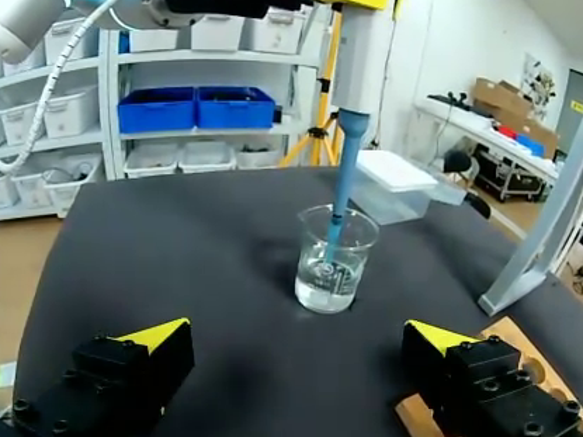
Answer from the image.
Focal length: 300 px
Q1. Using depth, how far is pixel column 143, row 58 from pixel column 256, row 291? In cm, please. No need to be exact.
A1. 144 centimetres

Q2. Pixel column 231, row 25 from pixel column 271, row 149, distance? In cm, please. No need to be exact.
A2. 105 centimetres

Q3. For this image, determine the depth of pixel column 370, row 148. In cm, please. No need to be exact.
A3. 250 centimetres

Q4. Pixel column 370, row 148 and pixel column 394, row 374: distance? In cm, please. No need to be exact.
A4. 249 centimetres

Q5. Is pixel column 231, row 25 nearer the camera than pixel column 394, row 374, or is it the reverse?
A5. Pixel column 394, row 374

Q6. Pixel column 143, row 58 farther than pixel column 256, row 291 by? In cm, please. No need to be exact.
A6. 91 centimetres

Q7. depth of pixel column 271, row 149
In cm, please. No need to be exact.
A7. 214 centimetres

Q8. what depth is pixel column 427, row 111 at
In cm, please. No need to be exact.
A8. 208 centimetres

